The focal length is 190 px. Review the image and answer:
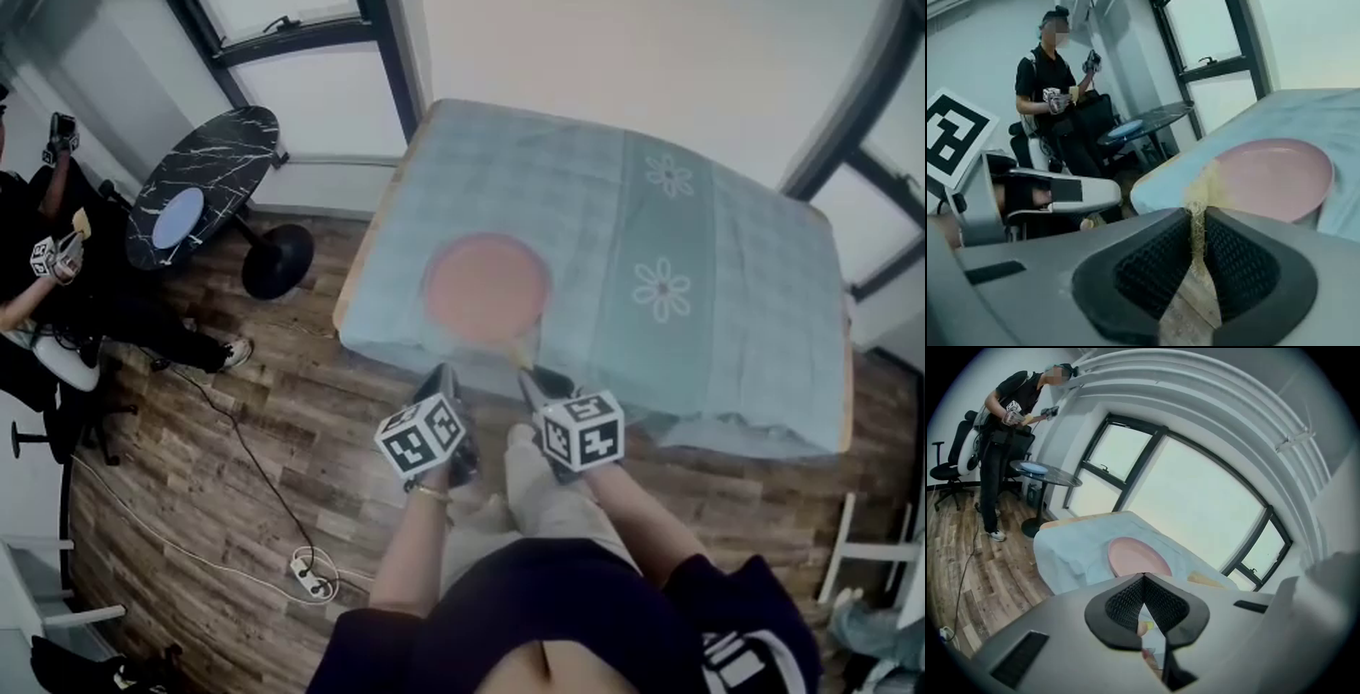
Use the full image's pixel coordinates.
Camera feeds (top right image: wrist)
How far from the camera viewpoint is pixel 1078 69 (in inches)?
93.30

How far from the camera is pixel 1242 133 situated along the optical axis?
0.517 metres

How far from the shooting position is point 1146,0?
136.9 centimetres

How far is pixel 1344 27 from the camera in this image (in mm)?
384

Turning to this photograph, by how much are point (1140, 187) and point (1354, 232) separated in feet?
1.475

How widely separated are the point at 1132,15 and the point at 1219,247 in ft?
6.339

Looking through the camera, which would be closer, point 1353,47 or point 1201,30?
point 1353,47

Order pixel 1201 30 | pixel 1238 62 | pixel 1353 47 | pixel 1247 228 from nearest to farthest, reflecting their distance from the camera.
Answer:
pixel 1247 228 → pixel 1353 47 → pixel 1238 62 → pixel 1201 30

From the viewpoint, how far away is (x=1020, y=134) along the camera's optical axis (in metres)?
2.213

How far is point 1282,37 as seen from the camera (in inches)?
27.46

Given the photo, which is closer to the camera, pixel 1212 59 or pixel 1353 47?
pixel 1353 47

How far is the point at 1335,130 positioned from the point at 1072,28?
2932mm

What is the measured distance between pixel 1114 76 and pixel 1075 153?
46.43 inches

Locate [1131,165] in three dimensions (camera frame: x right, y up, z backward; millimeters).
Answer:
(-163, 91, -2682)

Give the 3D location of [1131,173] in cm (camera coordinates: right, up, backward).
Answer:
(-15.0, -1.0, -249.2)

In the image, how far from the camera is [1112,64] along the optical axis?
2061mm

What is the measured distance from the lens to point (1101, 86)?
2474mm
